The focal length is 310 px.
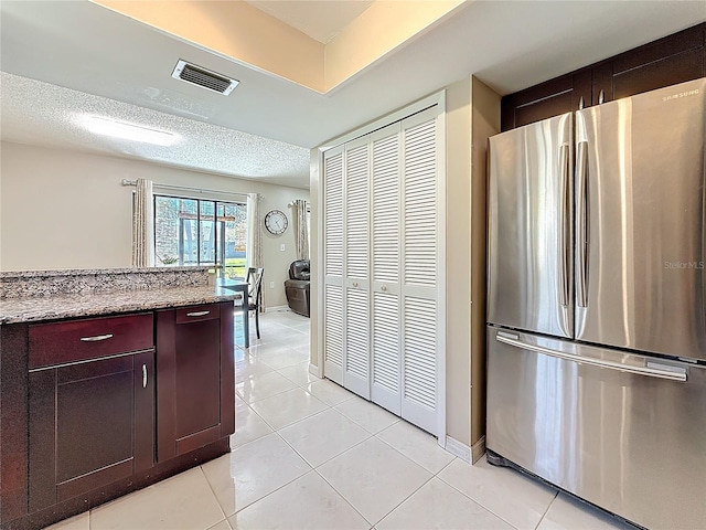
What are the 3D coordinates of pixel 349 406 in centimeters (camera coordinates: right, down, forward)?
(-3, 111, 243)

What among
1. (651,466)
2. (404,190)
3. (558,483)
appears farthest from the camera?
(404,190)

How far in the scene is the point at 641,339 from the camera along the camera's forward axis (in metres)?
1.29

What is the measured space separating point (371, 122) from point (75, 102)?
104 inches

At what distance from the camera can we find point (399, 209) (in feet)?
7.11

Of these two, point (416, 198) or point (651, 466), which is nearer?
point (651, 466)

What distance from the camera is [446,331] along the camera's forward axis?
1901mm

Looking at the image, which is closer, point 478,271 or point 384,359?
point 478,271

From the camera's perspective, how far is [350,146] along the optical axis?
2.57 meters

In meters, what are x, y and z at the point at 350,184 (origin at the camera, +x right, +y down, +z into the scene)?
(-0.02, -0.67, 2.60)

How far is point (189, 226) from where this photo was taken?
5379 mm

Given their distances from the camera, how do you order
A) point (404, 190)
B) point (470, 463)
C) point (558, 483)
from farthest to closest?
1. point (404, 190)
2. point (470, 463)
3. point (558, 483)

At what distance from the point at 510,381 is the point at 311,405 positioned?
149 centimetres

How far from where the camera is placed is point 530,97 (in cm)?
189

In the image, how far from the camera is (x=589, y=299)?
1407 millimetres

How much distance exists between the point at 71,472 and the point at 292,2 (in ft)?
8.21

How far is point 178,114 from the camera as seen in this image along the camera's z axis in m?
2.23

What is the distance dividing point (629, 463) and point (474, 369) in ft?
2.35

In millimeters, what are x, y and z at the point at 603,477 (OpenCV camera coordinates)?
(1107, 937, 1376)

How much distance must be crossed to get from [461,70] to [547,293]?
1261 mm

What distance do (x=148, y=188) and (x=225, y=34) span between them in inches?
156

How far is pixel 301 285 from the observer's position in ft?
18.5
